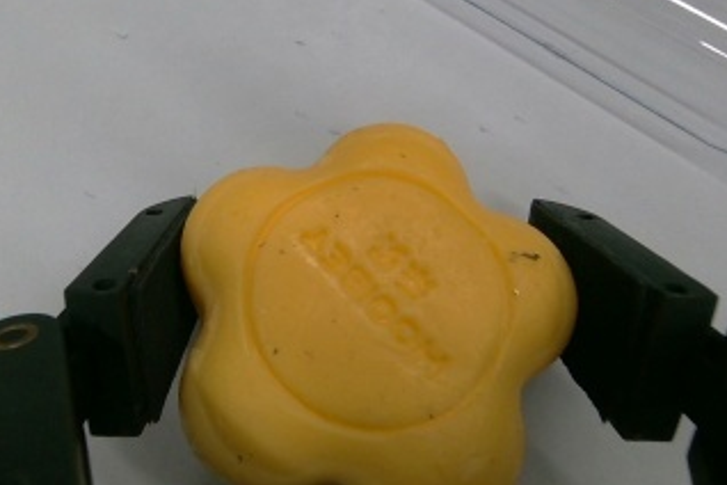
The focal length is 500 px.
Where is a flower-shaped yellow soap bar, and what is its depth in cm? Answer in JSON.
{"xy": [385, 298], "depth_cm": 6.3}
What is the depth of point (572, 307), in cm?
6.9
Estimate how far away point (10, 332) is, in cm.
6.4
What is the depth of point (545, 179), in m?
0.120
